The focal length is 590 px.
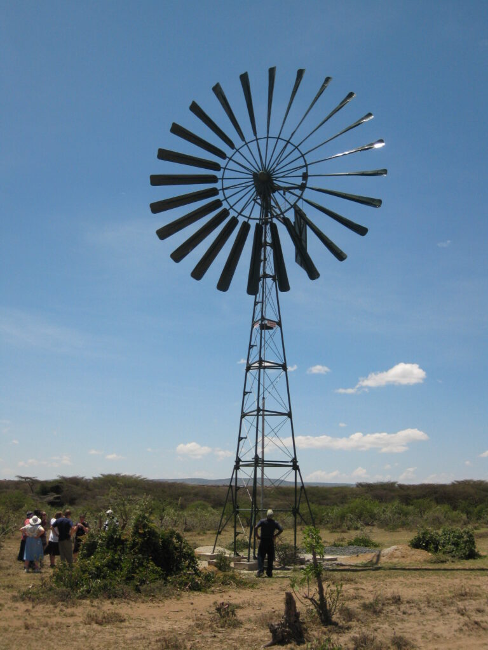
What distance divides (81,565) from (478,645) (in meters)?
7.62

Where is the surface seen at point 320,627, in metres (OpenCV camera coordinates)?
(1.10, 4.36, 8.57)

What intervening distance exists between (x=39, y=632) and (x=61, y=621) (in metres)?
0.72

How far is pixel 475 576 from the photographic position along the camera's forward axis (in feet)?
41.9

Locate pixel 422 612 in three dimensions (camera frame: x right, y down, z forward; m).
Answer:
(2.79, 4.49, 9.28)

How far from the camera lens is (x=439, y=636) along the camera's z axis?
8062mm

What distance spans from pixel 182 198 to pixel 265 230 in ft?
8.33

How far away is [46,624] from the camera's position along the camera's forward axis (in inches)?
348

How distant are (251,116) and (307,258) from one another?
13.8 feet

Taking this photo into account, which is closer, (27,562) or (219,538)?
(27,562)

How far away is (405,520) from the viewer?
1225 inches

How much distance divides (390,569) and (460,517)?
2118 cm

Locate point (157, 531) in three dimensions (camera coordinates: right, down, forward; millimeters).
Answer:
(-1885, 4528, 13016)

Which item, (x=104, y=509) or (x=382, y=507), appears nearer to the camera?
(x=104, y=509)

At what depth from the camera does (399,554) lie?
16641mm

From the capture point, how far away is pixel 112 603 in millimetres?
10344

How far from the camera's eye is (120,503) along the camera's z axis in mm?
14836

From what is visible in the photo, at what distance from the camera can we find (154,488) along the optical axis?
196 feet

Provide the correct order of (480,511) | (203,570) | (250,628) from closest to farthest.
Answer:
(250,628) < (203,570) < (480,511)

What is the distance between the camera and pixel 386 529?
29391 millimetres

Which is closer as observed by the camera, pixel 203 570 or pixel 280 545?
pixel 203 570

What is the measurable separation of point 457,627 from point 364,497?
4425cm

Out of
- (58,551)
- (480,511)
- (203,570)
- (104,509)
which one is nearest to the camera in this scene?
(203,570)
